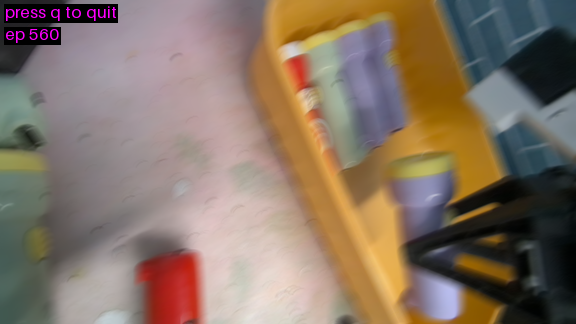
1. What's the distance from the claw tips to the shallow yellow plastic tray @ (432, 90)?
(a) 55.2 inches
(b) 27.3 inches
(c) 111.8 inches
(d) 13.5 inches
d
